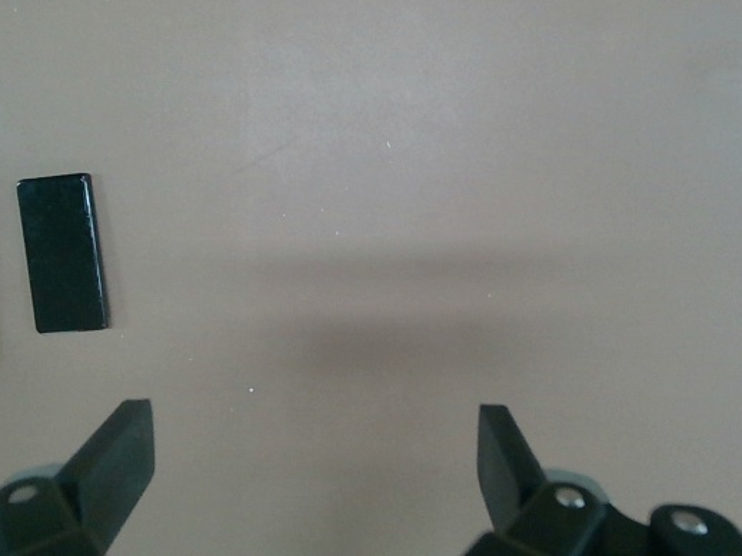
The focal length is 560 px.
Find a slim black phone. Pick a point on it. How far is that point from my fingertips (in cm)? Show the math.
Where the fingertips would meet: at (321, 416), depth ~ 16.4 cm
Slim black phone: at (55, 205), depth ~ 54.1 cm
Ahead = object depth - fingertip depth = 54.1 - 16.4 = 37.7 cm
Right of the fingertips ~ -28.7 cm
Down from the fingertips ~ -7.0 cm
Distance = sqrt(ahead**2 + right**2 + down**2) = sqrt(37.7**2 + (-28.7)**2 + (-7.0)**2) = 47.9 cm
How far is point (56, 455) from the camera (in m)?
0.574
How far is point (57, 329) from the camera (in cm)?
55.3
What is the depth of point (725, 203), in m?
0.538
